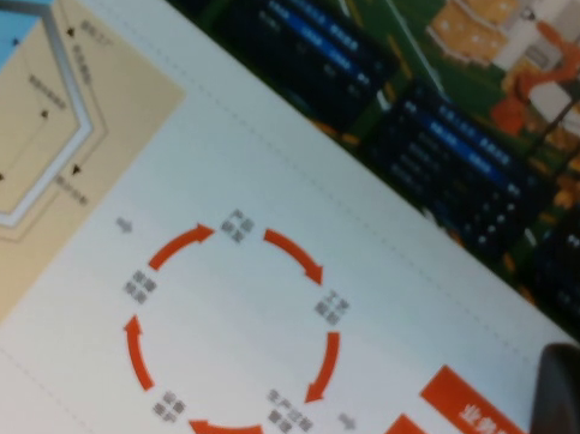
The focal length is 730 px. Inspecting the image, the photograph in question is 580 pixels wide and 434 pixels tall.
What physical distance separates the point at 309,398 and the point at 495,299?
1.49 inches

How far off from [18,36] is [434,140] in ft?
0.28

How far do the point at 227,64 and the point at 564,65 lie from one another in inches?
2.42

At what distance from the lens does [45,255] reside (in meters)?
0.14

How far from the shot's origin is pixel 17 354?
0.478 ft

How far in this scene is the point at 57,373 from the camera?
5.66 inches

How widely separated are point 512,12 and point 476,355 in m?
0.06

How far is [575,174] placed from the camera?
12.6cm

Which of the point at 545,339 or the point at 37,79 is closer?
the point at 545,339

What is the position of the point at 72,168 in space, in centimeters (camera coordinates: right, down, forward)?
(-4.3, -1.0, 14.5)

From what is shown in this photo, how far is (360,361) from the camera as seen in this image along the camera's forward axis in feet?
0.43

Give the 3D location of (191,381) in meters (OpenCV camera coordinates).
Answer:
(-0.018, 0.031, 0.138)

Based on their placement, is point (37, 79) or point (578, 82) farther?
point (37, 79)

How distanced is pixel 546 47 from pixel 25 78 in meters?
0.10

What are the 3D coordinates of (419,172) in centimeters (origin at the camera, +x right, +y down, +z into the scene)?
(2.3, -0.8, 13.1)

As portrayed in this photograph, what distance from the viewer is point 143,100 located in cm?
14.3

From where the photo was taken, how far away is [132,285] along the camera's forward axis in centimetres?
14.1

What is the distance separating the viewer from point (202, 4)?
5.57 inches

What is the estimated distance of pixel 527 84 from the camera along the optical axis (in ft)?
0.42

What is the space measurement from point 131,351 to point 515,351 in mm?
71
